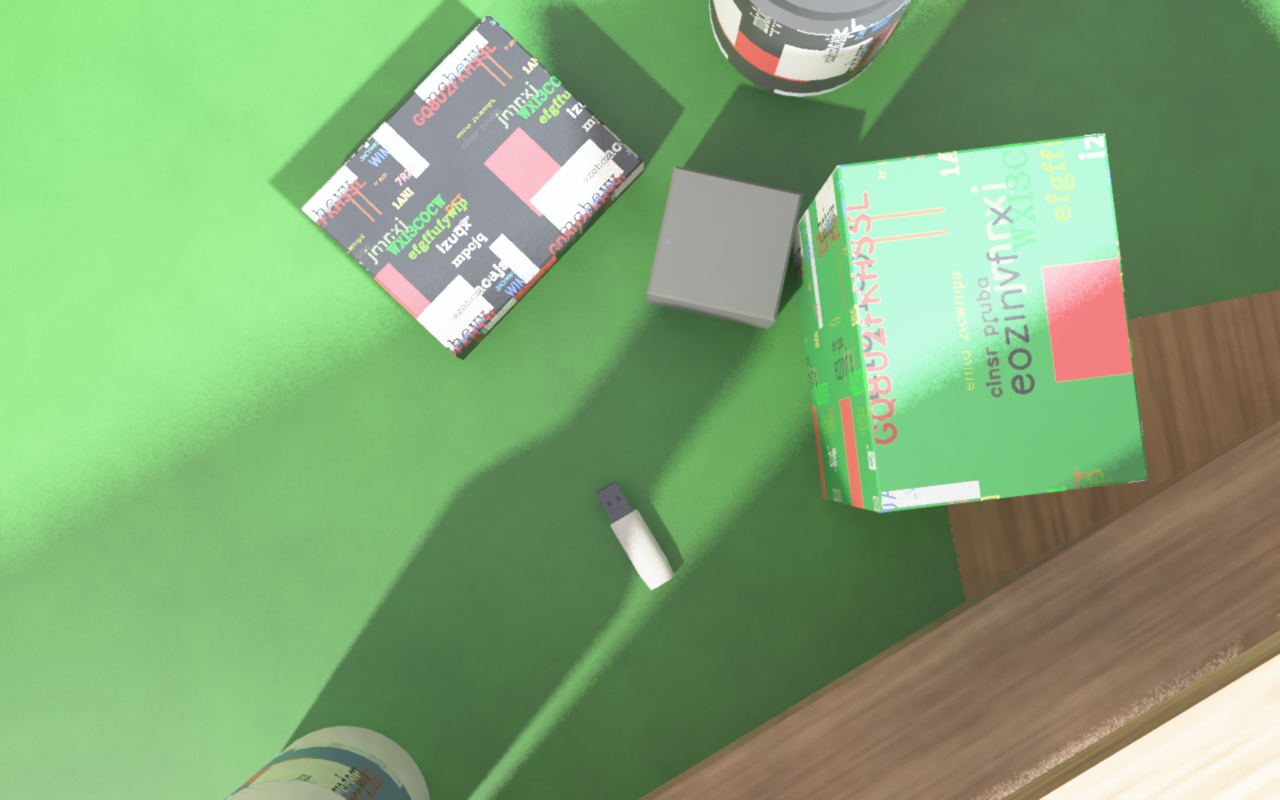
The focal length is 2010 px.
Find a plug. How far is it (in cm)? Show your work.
Location: (635, 537)
Edge pixels: (605, 487), (662, 582)
Span in the image = sqrt((662 - 605)**2 + (582 - 487)**2) = 111 px
Real span ~ 3.8 cm
Depth = focal length * real span / span in the image = 2010 * 3.8 / 111 = 68.8 cm
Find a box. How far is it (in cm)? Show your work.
Location: (475, 187)
Edge pixels: (382, 284), (568, 90)
Span in the image = sqrt((568 - 382)**2 + (284 - 90)**2) = 269 px
Real span ~ 9.0 cm
Depth = focal length * real span / span in the image = 2010 * 9.0 / 269 = 67.2 cm
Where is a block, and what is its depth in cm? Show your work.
Location: (723, 247)
Edge pixels: (709, 316), (738, 179)
Span in the image = sqrt((738 - 709)**2 + (316 - 179)**2) = 140 px
Real span ~ 4.6 cm
Depth = focal length * real span / span in the image = 2010 * 4.6 / 140 = 66.0 cm
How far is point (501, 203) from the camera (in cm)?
67.2
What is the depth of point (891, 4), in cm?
59.0
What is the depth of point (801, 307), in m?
0.691
